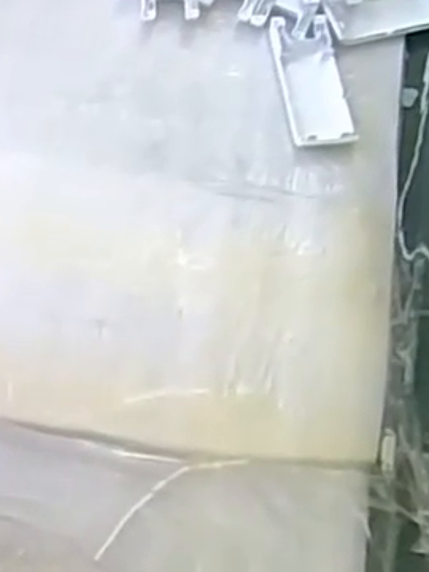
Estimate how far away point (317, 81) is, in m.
0.60
